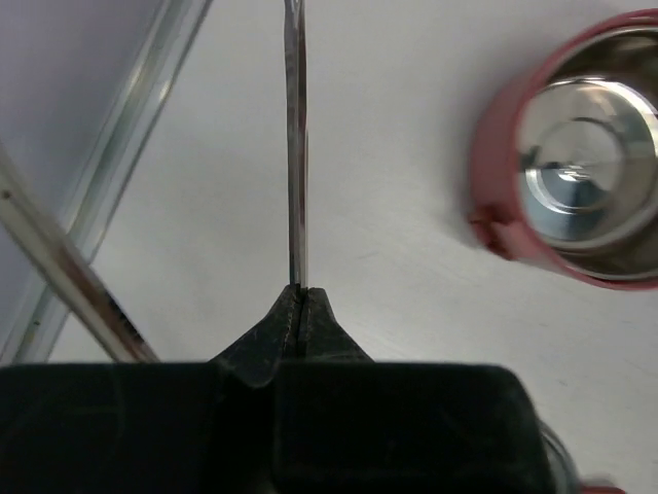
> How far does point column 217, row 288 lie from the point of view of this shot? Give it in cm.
Roughly 29 cm.
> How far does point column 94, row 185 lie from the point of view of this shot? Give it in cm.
Roughly 29 cm.
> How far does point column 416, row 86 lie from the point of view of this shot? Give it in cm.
Roughly 28 cm.
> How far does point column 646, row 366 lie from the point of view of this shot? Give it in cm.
Roughly 30 cm.
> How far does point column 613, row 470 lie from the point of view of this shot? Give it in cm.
Roughly 31 cm.
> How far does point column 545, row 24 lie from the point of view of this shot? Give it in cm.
Roughly 27 cm.
